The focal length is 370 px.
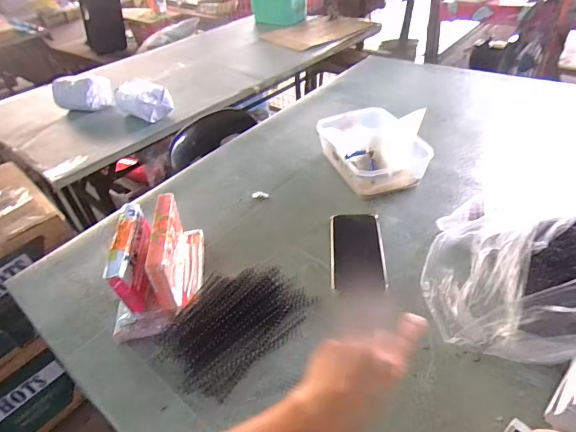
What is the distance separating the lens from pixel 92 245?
702mm

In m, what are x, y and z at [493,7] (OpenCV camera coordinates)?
(1.014, -1.028, 1.818)

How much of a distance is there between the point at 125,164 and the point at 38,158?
1.467 feet

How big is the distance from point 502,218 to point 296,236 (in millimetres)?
322

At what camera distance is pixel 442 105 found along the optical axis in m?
0.984

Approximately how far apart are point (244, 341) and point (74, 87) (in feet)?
5.092

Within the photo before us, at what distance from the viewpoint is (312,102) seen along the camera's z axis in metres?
1.054

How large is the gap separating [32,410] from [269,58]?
6.115ft

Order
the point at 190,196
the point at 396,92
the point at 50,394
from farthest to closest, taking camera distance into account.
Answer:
the point at 50,394 → the point at 396,92 → the point at 190,196

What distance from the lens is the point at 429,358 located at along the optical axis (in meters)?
0.457

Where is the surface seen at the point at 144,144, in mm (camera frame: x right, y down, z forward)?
(-542, -270, 1395)

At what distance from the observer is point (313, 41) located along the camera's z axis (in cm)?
213.8

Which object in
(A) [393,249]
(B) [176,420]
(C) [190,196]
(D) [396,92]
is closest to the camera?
(B) [176,420]

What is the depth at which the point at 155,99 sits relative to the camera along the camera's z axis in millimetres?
1383

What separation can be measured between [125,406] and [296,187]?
0.463m

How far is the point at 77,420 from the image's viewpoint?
131.8 cm

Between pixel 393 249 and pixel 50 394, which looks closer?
pixel 393 249

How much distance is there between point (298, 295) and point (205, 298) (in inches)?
5.26

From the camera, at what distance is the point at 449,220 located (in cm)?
60.4

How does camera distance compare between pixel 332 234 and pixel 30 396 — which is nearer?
pixel 332 234

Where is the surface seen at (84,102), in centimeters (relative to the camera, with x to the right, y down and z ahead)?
(-86.0, -48.3, 156.4)

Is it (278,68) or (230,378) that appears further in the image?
(278,68)

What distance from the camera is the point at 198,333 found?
488 millimetres
